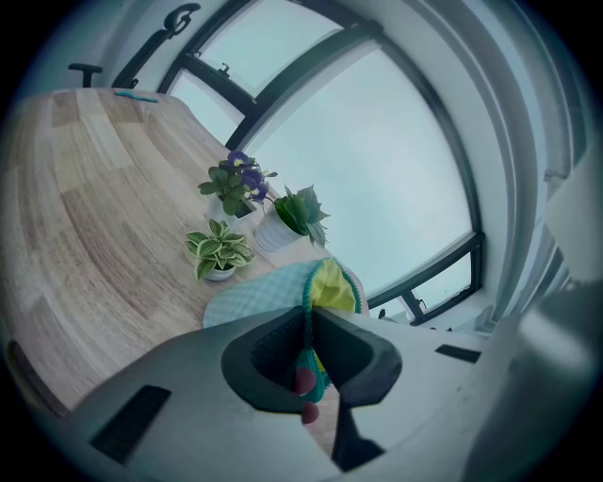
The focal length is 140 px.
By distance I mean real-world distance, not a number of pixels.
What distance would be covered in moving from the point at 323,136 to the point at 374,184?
1.405 ft

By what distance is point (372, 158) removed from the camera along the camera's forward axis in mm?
740

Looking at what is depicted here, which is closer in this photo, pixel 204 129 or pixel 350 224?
pixel 204 129

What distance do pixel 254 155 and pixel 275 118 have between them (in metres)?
0.268

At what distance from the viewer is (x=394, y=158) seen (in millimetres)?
716

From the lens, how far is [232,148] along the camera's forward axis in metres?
0.706

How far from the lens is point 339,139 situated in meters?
0.717

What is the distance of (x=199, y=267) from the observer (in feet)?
0.476

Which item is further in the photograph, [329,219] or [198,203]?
[329,219]

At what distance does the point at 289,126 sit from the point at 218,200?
30.99 inches

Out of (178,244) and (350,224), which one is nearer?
(178,244)

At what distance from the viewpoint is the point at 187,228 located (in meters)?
0.207

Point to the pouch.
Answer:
[268,294]

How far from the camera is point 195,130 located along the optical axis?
364 millimetres

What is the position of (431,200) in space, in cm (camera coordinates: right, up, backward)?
(90.4, 28.0, -78.9)

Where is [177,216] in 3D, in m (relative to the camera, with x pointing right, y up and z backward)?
(-0.225, 0.042, -0.202)

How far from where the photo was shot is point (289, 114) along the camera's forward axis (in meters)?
0.670

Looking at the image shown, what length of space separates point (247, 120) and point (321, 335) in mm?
963
